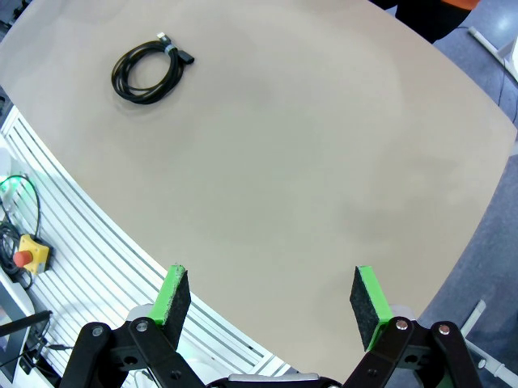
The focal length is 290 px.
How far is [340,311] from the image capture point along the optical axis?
1.349ft

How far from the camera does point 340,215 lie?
42.0cm

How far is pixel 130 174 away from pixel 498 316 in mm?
1861

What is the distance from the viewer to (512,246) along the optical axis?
1188mm

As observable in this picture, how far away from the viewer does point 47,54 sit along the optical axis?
484 mm

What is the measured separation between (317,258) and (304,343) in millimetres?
137

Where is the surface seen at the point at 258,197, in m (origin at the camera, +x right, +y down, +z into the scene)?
(-0.002, -0.003, 0.429)

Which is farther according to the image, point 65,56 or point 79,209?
point 79,209

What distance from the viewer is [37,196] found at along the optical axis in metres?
0.616

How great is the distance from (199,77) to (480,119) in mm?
500

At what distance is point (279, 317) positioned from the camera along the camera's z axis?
0.417 meters

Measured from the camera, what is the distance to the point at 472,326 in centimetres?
114.7

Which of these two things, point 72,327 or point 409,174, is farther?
point 72,327

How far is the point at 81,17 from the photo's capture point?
0.483m

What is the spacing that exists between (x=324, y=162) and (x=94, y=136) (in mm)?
395

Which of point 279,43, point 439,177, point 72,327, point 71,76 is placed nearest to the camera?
point 439,177

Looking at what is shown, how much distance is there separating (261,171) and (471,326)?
1.487m

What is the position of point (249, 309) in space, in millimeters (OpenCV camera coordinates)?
(-16, 165, 421)

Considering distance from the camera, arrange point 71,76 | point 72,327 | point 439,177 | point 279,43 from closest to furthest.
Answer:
point 439,177
point 279,43
point 71,76
point 72,327

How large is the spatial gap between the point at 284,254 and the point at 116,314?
0.438m

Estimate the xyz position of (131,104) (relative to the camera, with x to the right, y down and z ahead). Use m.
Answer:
(-0.221, -0.163, 0.455)

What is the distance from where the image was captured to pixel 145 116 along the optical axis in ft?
1.479
